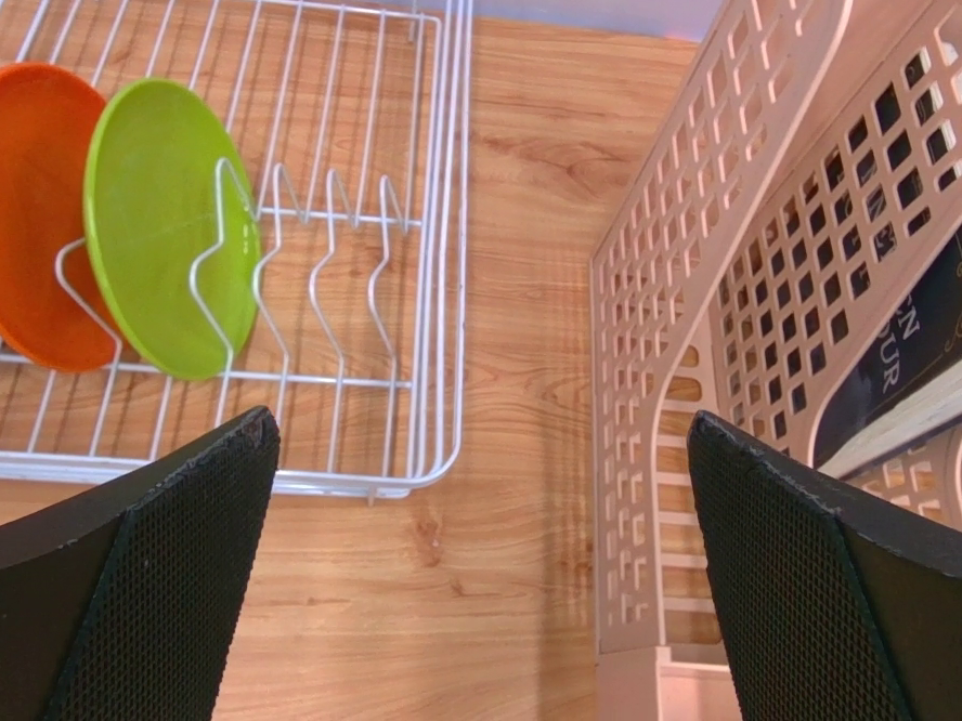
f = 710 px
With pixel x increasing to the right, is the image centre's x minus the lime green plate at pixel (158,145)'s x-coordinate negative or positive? positive
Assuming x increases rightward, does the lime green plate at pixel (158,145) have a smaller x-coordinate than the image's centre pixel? yes
